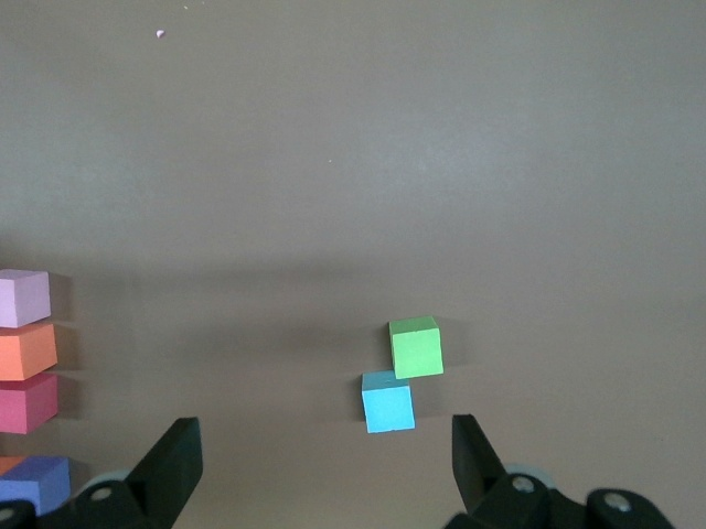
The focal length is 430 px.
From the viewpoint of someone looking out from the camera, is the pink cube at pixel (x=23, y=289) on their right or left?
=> left
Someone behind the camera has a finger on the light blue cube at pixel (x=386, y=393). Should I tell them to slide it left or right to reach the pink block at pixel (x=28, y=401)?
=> left
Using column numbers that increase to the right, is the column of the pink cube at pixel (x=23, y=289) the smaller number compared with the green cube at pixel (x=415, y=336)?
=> yes
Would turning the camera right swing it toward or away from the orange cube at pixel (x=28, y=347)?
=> away from
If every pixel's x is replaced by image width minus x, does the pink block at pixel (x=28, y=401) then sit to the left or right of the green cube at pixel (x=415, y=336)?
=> right
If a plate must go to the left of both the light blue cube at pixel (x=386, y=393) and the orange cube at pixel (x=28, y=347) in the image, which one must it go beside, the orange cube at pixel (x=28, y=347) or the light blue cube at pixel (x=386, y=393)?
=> the orange cube
